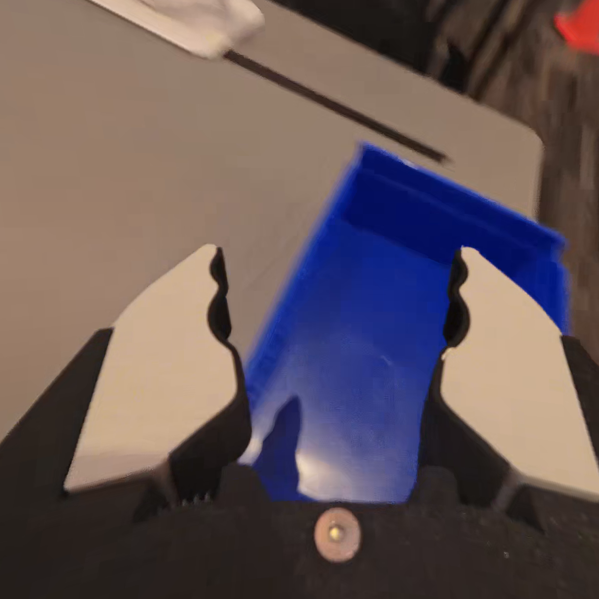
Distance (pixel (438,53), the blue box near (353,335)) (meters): 2.211
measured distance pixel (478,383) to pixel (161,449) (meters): 0.059
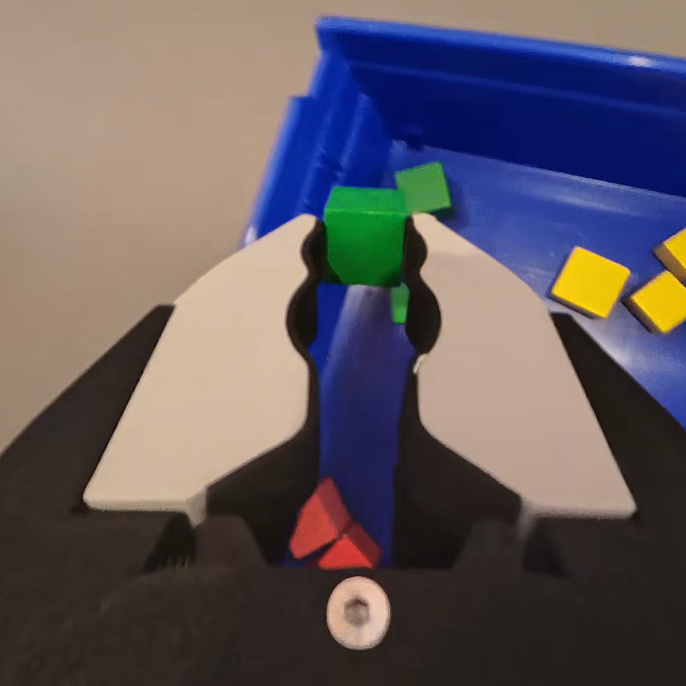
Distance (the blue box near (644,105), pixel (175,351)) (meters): 0.186
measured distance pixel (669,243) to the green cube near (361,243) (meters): 0.172
